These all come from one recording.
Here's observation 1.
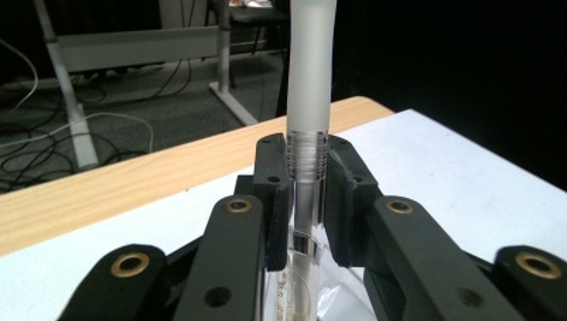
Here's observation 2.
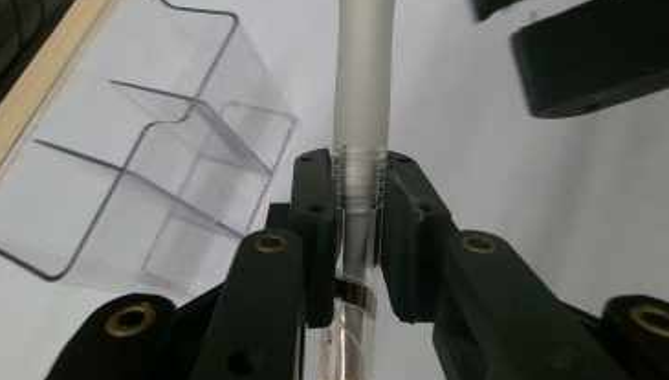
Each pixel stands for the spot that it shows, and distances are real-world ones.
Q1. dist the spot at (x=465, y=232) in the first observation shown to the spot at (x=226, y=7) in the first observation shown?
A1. 5.0 feet.

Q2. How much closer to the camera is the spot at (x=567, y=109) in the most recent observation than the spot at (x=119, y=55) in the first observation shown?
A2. 4.2 feet.

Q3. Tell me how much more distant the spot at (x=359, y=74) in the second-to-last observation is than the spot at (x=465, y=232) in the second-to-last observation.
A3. 3.2 feet.

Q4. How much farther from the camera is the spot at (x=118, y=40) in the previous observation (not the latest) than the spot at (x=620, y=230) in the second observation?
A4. 3.8 feet.

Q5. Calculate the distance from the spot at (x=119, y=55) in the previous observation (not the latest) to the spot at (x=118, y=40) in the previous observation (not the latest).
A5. 0.2 feet.

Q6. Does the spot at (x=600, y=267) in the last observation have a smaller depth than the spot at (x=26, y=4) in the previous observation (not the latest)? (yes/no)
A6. Yes.

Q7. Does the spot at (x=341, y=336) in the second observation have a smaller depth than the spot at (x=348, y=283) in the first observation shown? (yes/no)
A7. Yes.

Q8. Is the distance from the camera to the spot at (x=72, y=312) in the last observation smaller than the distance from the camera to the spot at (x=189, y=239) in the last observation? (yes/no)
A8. No.

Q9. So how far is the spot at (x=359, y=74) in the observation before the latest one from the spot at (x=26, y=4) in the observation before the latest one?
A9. 4.9 feet.

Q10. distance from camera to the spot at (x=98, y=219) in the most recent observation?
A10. 0.4 feet.

